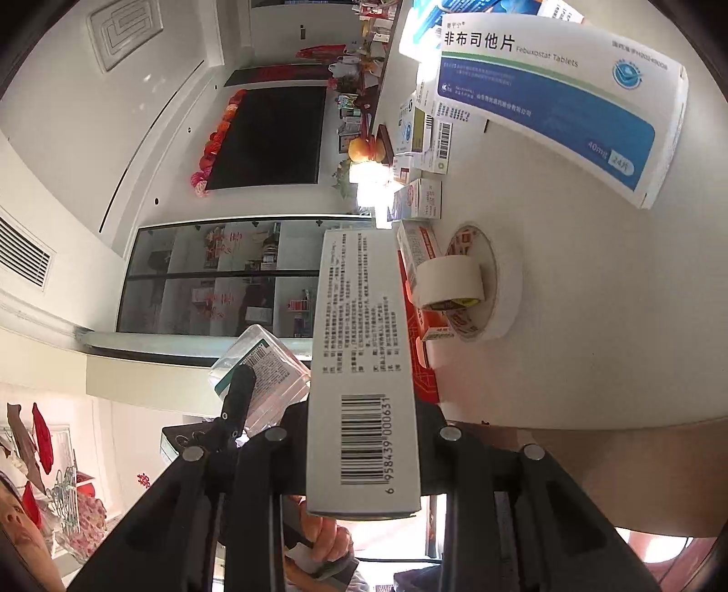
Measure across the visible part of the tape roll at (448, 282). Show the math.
True size ≈ 4.7 cm
Edge pixels: (415, 286), (480, 278)
Size in pixels = √((480 − 415)² + (286 − 278)²) = 65 px
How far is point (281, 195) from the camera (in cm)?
228.4
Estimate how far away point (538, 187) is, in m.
0.124
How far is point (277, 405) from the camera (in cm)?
20.0
